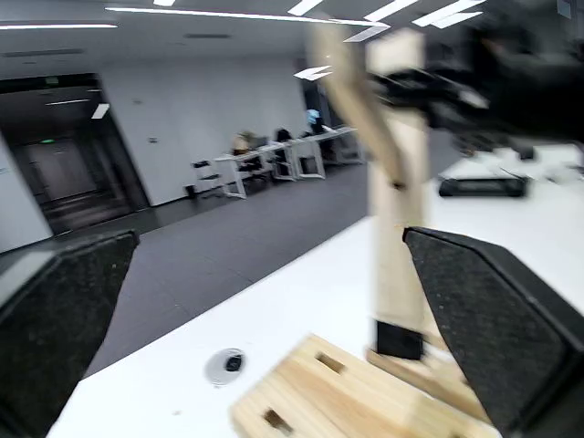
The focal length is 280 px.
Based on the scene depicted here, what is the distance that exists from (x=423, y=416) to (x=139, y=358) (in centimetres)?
37.6

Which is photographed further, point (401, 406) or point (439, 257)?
point (401, 406)

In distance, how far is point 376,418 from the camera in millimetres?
227

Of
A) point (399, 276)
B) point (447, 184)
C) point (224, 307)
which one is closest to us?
point (399, 276)

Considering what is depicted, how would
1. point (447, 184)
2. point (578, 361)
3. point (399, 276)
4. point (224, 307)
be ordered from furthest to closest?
point (447, 184)
point (224, 307)
point (399, 276)
point (578, 361)

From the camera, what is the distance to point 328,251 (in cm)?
60.8

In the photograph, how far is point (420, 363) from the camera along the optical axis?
264mm

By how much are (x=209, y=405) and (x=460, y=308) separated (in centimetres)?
32.6

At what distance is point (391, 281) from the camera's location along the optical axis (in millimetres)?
233

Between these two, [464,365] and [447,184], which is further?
[447,184]

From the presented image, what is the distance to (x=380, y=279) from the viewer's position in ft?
0.785

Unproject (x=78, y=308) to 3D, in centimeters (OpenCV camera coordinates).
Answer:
(-5.3, 2.1, 7.1)

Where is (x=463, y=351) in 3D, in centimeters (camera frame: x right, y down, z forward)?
(4.7, 3.3, 7.4)

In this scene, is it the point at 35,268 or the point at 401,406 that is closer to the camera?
the point at 35,268

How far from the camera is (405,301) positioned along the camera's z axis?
233mm

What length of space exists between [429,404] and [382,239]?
0.145 metres

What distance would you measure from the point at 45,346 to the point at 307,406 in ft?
0.782

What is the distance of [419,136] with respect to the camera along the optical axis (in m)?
0.212

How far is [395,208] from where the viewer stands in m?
0.221

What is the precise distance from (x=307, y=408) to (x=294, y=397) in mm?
16

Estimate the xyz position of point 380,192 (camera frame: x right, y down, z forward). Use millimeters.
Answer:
(79, -28, 228)

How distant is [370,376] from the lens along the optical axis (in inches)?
10.40

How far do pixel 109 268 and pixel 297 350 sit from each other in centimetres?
26.1
